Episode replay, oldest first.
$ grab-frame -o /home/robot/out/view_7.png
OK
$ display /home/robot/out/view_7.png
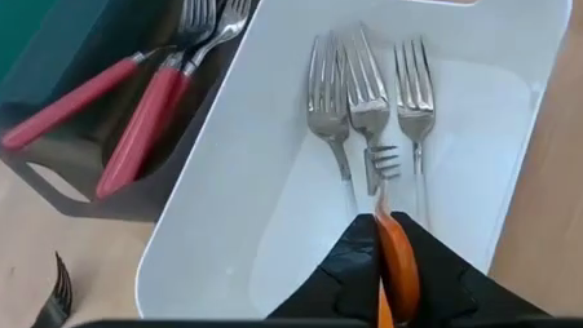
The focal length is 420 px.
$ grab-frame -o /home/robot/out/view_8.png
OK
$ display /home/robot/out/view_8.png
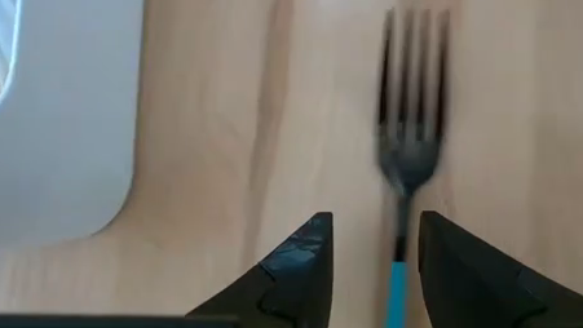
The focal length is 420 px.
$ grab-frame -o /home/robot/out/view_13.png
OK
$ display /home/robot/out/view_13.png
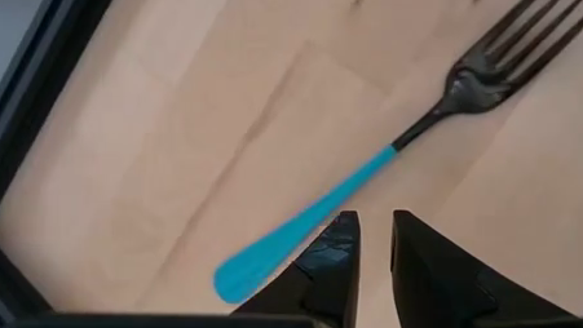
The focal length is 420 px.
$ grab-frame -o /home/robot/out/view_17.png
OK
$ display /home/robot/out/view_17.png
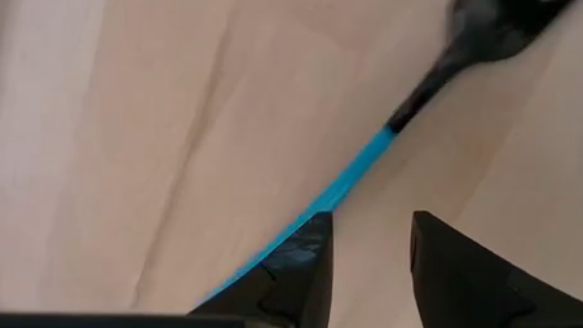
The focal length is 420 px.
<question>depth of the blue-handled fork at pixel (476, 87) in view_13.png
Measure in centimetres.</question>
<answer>17.2</answer>
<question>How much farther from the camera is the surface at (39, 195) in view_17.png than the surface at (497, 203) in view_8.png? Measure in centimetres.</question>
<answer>7.0</answer>
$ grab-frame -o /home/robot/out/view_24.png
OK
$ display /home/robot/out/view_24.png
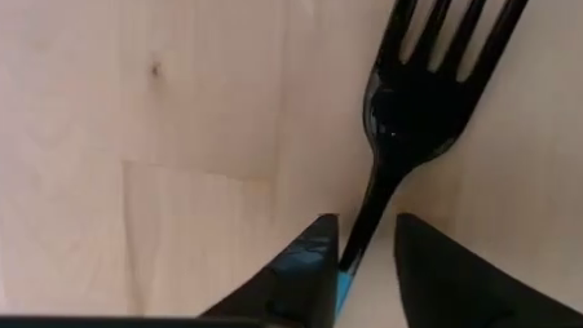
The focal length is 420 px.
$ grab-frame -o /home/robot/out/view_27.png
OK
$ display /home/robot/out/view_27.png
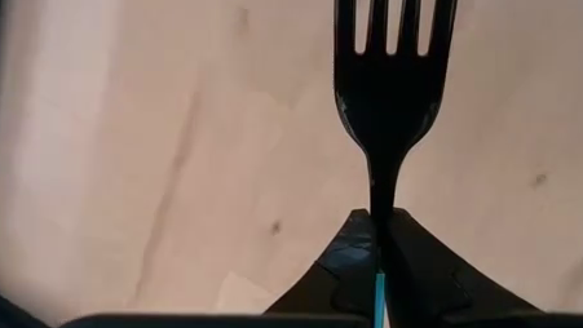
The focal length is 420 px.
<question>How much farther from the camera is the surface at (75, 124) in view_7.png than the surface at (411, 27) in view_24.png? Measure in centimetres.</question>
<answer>24.7</answer>
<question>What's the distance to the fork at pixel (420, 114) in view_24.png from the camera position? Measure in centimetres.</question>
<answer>9.0</answer>
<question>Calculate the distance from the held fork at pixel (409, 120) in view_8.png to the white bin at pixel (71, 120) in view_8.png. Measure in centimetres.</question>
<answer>11.0</answer>
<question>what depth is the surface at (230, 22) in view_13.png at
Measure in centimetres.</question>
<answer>22.4</answer>
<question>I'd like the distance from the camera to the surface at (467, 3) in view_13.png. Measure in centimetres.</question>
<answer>17.7</answer>
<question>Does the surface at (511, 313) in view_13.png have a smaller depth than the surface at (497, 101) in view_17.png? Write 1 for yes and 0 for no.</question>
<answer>1</answer>
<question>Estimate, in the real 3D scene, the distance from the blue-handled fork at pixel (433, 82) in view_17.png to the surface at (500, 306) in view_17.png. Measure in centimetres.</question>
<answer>8.1</answer>
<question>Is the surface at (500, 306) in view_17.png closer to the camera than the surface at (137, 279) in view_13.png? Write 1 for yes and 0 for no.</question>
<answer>1</answer>
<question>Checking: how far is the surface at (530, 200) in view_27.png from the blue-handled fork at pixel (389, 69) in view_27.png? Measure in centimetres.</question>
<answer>10.2</answer>
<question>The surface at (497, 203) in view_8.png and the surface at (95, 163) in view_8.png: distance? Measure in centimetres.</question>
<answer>13.7</answer>
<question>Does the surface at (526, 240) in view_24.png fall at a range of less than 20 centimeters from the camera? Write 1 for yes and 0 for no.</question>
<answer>1</answer>
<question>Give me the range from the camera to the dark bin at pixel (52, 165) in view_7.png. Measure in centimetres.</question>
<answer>28.9</answer>
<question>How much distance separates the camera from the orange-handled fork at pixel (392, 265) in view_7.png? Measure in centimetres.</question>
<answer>8.1</answer>
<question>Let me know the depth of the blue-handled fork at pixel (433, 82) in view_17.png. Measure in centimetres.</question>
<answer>12.5</answer>
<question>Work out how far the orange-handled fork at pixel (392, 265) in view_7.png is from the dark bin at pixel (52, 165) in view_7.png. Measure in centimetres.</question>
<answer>27.2</answer>
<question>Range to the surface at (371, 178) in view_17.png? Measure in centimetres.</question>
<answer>13.9</answer>
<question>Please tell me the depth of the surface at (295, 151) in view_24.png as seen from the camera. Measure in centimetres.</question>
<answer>10.1</answer>
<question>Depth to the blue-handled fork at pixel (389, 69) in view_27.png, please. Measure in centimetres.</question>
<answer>9.7</answer>
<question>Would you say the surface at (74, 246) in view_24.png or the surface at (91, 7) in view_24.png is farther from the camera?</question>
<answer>surface at (74, 246) in view_24.png</answer>
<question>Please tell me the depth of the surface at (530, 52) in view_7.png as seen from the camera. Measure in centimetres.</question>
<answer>19.6</answer>
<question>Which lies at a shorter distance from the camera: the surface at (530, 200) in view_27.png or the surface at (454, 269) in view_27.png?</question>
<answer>surface at (454, 269) in view_27.png</answer>
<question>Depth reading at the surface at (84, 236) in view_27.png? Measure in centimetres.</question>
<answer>25.4</answer>
